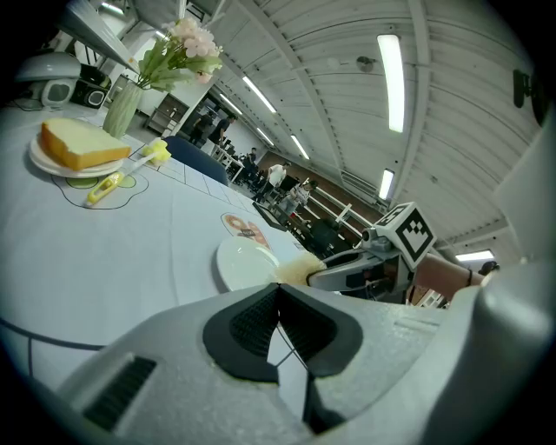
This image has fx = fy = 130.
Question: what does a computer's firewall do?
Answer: filters network traffic to block unwanted connections

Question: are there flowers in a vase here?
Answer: yes, pink ones

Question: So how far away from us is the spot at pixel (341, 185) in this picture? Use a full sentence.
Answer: Looking through the camera, the spot at pixel (341, 185) is about 4.25 m away.

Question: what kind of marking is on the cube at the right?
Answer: a black and white square marker pattern

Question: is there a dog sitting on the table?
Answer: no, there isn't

